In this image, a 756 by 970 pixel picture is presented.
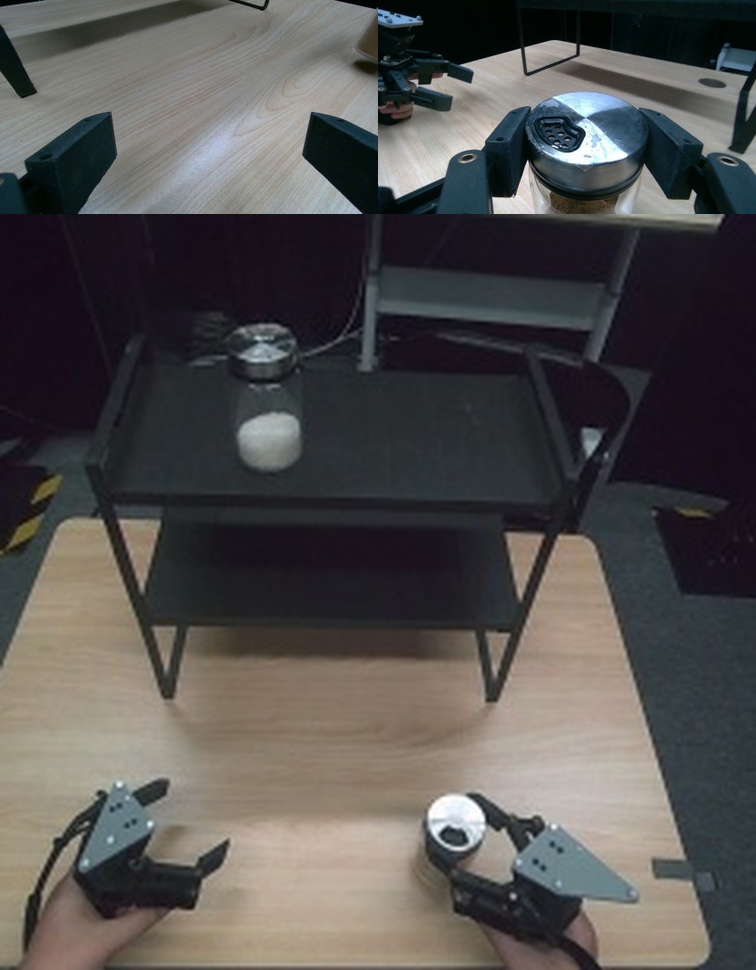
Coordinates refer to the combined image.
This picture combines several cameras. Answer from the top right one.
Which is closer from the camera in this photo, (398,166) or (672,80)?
(398,166)

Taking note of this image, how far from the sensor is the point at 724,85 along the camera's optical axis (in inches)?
11.12

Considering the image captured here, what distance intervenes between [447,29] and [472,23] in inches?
4.35

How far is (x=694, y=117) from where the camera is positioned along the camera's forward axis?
0.717 ft

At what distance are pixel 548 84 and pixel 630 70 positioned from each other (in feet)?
0.474

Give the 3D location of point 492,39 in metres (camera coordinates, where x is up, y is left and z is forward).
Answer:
(0.342, 0.378, 0.984)

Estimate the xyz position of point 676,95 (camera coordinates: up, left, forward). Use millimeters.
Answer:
(16, -149, 262)

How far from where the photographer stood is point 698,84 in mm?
289

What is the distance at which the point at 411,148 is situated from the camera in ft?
0.613

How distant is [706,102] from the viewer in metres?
0.246

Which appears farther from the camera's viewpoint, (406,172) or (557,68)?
(557,68)

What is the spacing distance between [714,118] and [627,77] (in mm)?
130

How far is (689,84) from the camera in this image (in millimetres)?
290

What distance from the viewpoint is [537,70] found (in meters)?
0.340

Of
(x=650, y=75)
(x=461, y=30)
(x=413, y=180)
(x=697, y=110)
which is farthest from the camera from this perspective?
(x=461, y=30)

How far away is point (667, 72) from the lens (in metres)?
0.327
